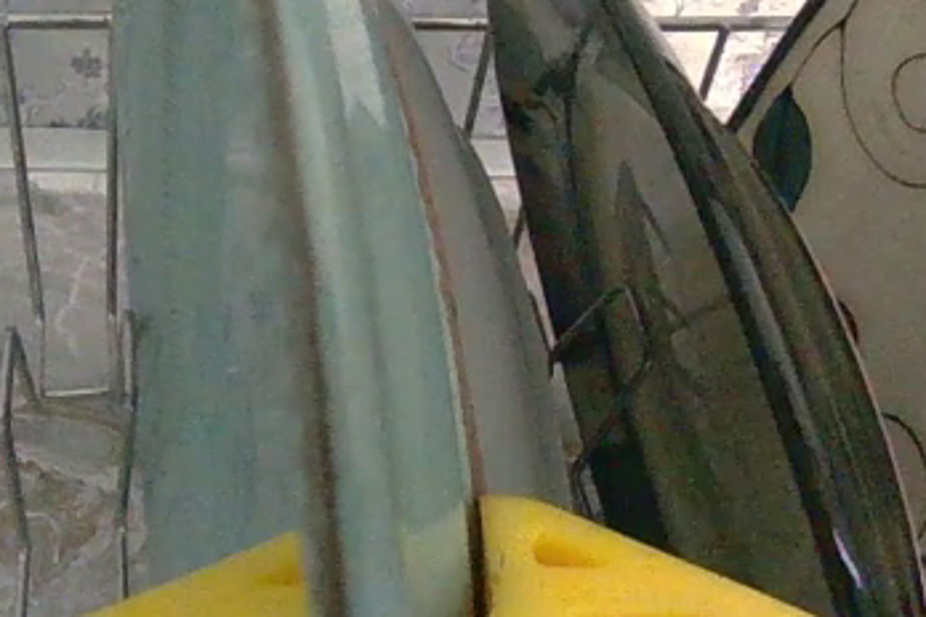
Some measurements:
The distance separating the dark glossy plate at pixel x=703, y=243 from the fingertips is 6 cm.
